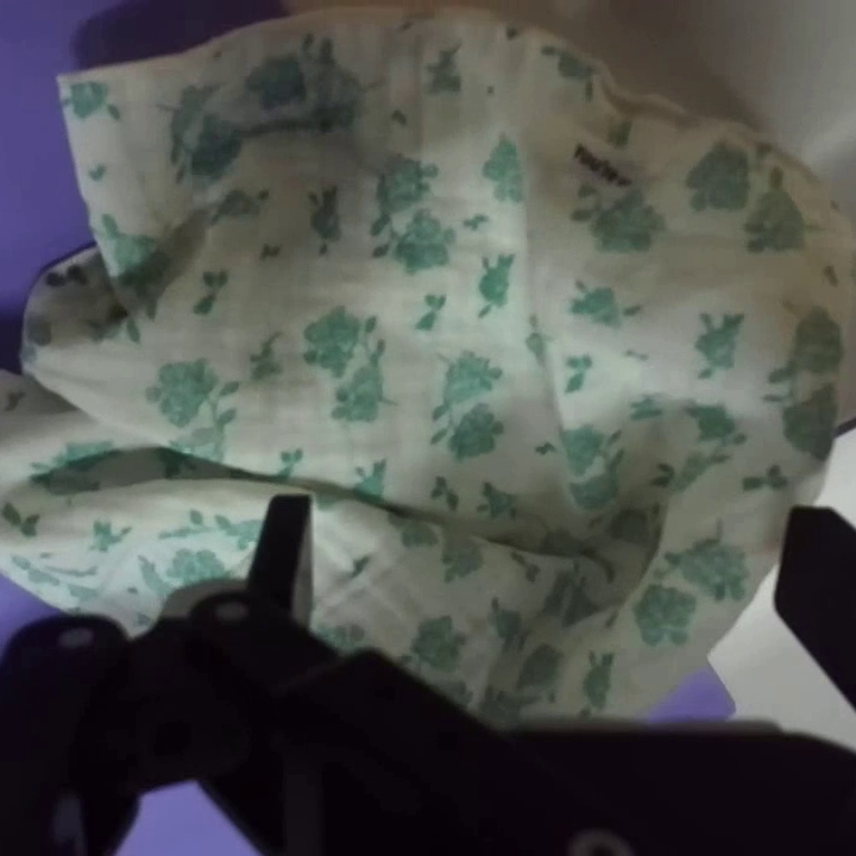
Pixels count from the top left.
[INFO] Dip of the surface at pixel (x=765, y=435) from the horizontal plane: 44 degrees
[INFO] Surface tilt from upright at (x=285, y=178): 49 degrees
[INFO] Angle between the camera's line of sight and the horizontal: 58 degrees
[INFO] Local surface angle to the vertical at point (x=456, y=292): 74 degrees
